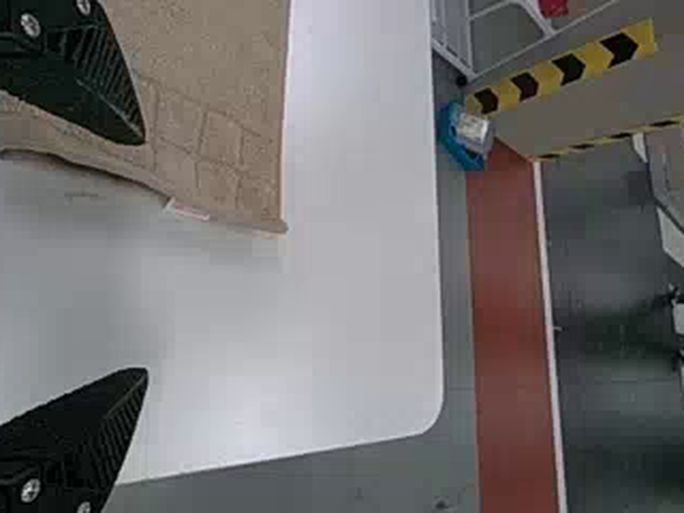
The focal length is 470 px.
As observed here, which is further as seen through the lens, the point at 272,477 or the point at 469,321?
the point at 469,321

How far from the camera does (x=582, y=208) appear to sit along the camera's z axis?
356.9 centimetres

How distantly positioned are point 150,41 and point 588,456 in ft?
11.282

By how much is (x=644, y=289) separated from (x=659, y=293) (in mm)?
622

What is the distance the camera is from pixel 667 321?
204.85 inches

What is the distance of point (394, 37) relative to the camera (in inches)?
18.29

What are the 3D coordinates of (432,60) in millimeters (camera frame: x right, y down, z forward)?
(424, -919, 2182)

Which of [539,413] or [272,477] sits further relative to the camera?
[539,413]

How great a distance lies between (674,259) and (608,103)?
193.86 inches

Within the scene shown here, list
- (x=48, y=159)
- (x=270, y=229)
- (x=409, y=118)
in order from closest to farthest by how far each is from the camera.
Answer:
1. (x=48, y=159)
2. (x=270, y=229)
3. (x=409, y=118)

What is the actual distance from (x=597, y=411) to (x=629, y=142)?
3272 millimetres

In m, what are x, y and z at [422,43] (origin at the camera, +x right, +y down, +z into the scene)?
(0.086, -0.230, 0.501)

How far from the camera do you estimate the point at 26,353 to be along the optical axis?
20.0 cm

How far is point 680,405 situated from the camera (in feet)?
16.550

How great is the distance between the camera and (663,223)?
5.829m

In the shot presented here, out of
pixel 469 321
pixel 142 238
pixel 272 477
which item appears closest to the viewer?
pixel 142 238

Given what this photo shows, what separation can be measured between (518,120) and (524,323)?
1066 millimetres

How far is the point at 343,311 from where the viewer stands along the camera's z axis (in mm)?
356

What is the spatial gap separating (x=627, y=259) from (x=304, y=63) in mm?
4774

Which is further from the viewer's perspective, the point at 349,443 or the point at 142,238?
the point at 349,443

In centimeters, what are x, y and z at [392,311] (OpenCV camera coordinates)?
(4.2, 4.6, 39.8)

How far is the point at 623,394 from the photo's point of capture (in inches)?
143.56

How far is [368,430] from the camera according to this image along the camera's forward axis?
35.4 centimetres
